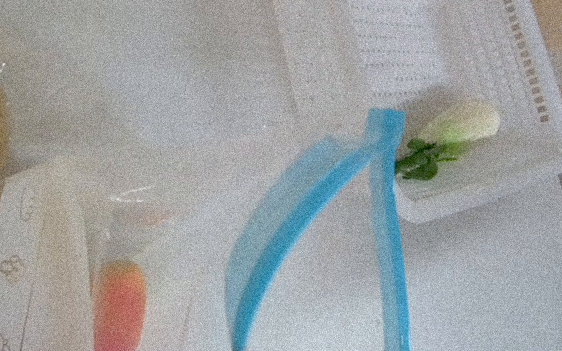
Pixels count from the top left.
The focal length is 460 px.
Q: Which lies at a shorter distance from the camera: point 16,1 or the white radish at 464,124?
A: point 16,1
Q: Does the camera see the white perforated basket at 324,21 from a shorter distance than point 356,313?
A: yes
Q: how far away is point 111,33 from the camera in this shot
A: 31.4 centimetres
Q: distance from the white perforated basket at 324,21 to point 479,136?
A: 26.3 centimetres
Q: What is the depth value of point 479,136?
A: 52.7 centimetres
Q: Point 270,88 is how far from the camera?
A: 40.4 centimetres
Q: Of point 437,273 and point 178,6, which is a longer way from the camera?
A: point 437,273
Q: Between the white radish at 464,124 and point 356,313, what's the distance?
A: 22.0 centimetres
